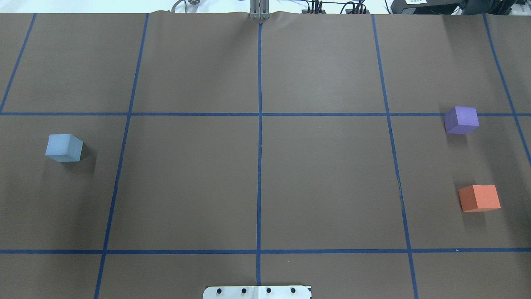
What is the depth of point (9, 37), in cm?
98.2
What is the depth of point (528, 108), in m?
0.923
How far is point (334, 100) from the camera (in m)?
0.924
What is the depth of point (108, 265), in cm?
73.7
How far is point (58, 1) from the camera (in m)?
1.194
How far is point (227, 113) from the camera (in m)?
0.900
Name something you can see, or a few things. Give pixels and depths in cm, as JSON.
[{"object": "purple foam block", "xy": [458, 120], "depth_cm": 83.6}, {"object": "black equipment box", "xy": [398, 7], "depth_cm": 114.2}, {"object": "orange foam block", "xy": [478, 198], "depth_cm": 75.5}]
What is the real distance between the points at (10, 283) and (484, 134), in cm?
136.2
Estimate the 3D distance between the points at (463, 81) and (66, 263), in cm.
128.0
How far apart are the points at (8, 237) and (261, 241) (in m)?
0.662
